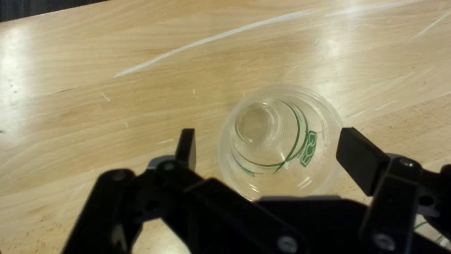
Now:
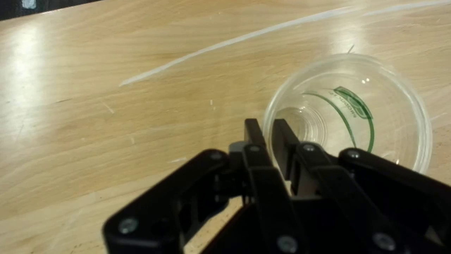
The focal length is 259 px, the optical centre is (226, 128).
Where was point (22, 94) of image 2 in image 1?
[29, 85]
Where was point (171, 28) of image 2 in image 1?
[157, 27]
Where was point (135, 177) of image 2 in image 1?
[129, 156]
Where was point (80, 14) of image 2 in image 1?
[78, 15]
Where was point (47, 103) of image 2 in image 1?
[51, 93]
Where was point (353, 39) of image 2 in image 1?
[315, 37]
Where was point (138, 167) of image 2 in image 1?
[132, 147]
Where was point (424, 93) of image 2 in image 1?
[376, 83]
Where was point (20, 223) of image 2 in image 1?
[31, 195]
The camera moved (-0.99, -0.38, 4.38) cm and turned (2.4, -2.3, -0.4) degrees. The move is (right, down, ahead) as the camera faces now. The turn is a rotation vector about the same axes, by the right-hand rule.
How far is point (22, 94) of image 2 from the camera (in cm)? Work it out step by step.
Match in image 1: (29, 85)
Lens distortion: small
Without the rotation = (29, 85) rotated by (-2.4, 2.3, 0.4) degrees = (46, 96)
Parallax in x = 46 - 22 = 24 px
Pixels from centre = 46 - 226 = -180 px
Depth = (focal length · move right - pixels from centre · move ahead) / parallax = (259 · (-0.99) - (-180) · 4.38) / 24 = (-256.41 - (-788.4)) / 24 = 531.99 / 24 = 22.2 cm
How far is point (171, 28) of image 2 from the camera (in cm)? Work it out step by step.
Match in image 1: (157, 27)
Lens distortion: small
Without the rotation = (157, 27) rotated by (-2.4, 2.3, 0.4) degrees = (170, 40)
Parallax in y = 40 - 28 = 12 px
Pixels from centre = 40 - 128 = -88 px
Depth = (focal length · move down - pixels from centre · move ahead) / parallax = (259 · (-0.38) - (-88) · 4.38) / 12 = (-98.42 - (-385.44)) / 12 = 287.02 / 12 = 23.9 cm
